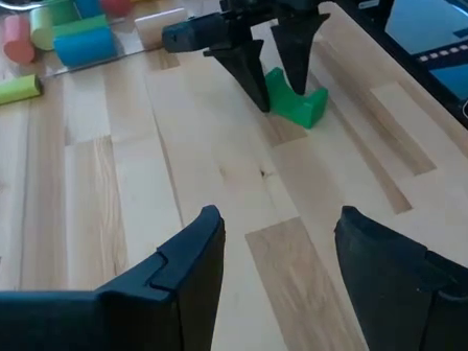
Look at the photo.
Please estimate how far the green bar @ x=85, y=25 lies ahead of the gripper tips along its pointing axis. Measure in meters. Tell me briefly.
Answer:
About 0.324 m.
The gripper must shift which way to line up with the green bar @ x=85, y=25, left or right? Tell me briefly.
Answer:
Pretty sure it's left.
Measure how far the green bar @ x=85, y=25 sits above or below the gripper's centerline in the wrist view. Measure in meters. Tell me briefly.
Answer:
Around 0.076 m up, I think.
